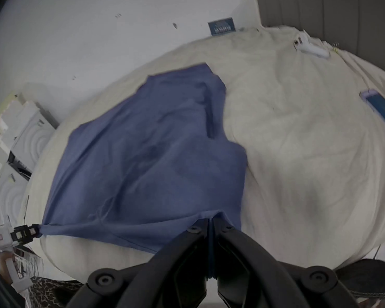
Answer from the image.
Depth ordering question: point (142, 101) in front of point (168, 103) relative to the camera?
Nope

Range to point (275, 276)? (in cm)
~3.8 cm

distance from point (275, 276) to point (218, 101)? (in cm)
~27.3 cm

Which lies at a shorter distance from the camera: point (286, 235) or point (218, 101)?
Point (286, 235)

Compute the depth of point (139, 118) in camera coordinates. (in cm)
~34.0 cm

